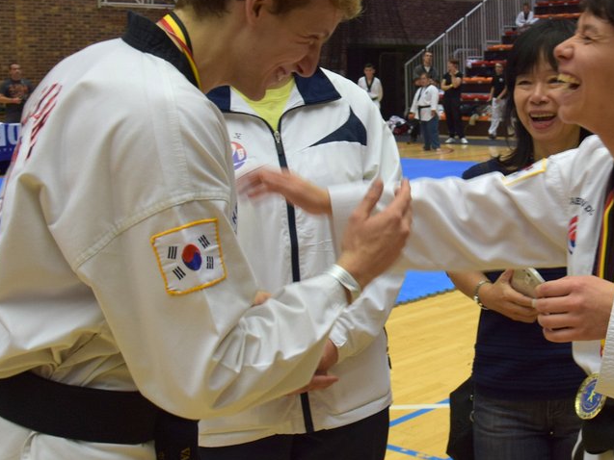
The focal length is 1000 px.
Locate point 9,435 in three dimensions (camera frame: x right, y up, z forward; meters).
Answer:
(-0.50, -0.35, 1.71)

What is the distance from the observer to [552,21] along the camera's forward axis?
2.82 metres

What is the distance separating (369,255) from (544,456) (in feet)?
3.55

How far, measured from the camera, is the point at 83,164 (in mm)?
1545

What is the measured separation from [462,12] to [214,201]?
2831 centimetres

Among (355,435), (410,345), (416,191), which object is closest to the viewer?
(416,191)

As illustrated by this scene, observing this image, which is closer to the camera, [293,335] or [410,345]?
[293,335]

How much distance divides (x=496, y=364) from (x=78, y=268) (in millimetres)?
1379

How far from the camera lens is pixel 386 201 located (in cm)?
209

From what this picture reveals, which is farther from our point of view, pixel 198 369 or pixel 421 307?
pixel 421 307

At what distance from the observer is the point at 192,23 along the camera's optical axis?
5.95ft

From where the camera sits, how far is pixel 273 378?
5.23 ft

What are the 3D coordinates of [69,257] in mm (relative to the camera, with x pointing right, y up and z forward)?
(-362, -43, 1561)

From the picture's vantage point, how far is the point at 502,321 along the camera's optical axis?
8.76 feet

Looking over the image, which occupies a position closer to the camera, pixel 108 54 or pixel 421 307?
pixel 108 54

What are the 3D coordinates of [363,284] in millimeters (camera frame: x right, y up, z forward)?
(101, -96, 1753)

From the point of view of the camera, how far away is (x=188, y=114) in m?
1.56

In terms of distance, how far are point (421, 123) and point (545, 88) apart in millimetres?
18324

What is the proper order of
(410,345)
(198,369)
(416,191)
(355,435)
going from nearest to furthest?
(198,369), (416,191), (355,435), (410,345)

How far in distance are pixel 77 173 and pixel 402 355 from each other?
5.06 m

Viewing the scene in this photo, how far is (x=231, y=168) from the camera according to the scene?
5.60 feet

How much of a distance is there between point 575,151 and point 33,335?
46.5 inches

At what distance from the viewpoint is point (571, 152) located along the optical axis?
2140 mm
